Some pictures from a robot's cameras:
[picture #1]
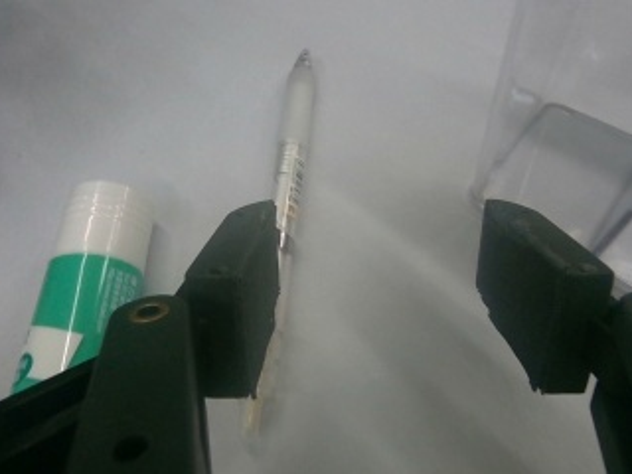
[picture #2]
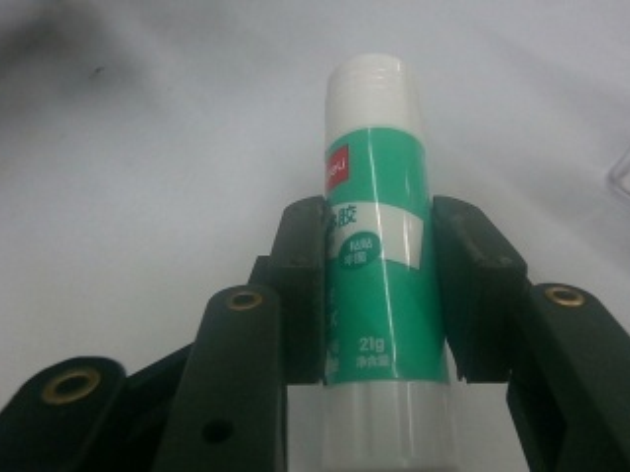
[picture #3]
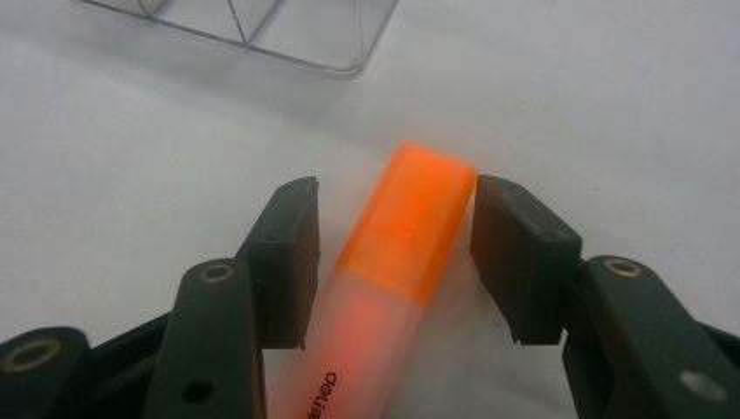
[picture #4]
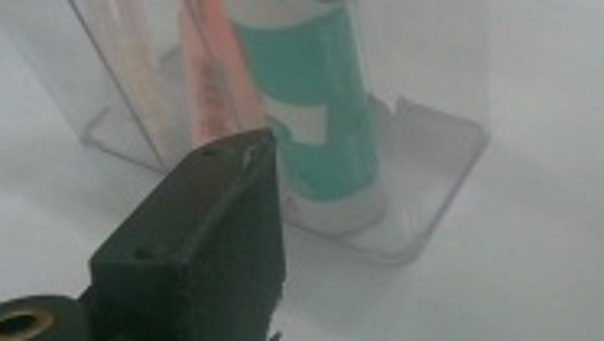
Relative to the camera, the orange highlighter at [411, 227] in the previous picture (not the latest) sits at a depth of 0.094 meters.
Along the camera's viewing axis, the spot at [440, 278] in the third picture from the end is 0.083 meters out.
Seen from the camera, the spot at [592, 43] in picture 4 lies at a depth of 0.235 meters.
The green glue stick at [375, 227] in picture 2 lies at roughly 0.081 meters from the camera.
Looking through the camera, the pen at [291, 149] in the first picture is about 0.160 meters away.
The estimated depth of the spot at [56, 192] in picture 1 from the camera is 0.171 meters.
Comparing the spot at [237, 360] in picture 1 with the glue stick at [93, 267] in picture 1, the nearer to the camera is the spot at [237, 360] in picture 1.
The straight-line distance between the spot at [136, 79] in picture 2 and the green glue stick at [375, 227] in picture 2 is 0.159 meters.
